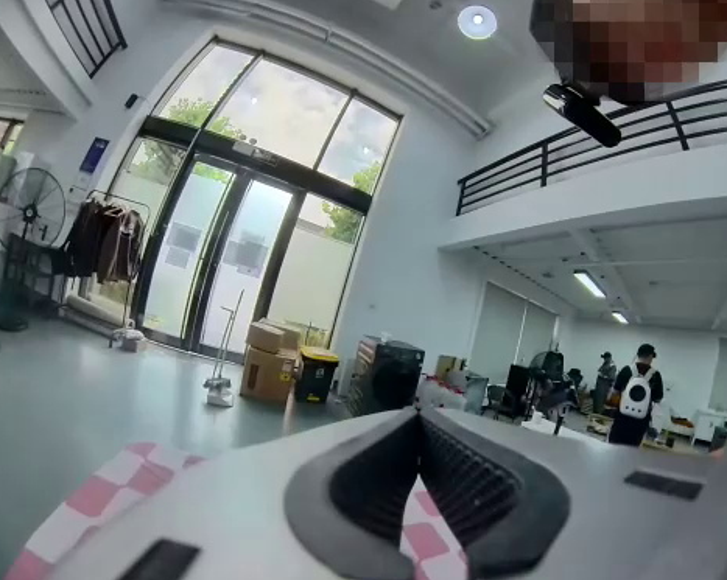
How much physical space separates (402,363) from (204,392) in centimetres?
191.5

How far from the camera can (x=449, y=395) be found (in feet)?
8.43

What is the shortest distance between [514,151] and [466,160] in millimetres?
1071

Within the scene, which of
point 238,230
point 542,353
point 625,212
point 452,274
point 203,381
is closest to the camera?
point 625,212

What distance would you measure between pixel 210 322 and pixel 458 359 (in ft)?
11.86

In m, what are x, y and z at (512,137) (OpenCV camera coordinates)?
(2.167, -2.389, 2.744)

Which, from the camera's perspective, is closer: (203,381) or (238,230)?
(203,381)

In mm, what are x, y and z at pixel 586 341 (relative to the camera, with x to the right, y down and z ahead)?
(5785, 1390, 4404)

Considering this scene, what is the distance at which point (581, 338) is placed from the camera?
4.55m

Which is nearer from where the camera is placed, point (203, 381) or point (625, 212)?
point (625, 212)

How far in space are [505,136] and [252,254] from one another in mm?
4134

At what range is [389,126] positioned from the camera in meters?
3.51

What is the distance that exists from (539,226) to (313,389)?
290.0cm

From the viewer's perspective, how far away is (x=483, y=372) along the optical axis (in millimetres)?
3910

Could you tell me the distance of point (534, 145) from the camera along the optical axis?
2165mm

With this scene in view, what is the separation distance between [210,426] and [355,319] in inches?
79.89

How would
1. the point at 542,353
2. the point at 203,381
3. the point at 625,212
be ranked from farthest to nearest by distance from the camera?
the point at 542,353 → the point at 203,381 → the point at 625,212

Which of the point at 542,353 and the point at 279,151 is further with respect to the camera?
the point at 542,353

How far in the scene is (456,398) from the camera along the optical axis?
2514 mm

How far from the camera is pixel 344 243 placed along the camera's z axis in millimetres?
3325

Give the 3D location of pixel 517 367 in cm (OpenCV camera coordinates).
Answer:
(287.1, 151.0, 370.6)

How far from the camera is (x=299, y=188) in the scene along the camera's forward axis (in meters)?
3.09

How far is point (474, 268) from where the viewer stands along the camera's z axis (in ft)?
12.19
